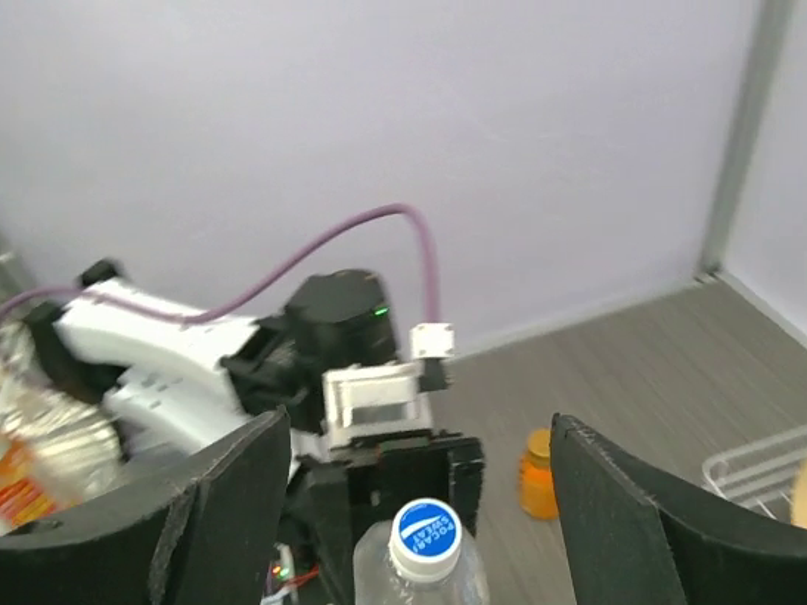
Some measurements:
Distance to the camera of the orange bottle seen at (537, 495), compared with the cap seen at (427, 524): farther.
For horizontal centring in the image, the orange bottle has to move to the left.
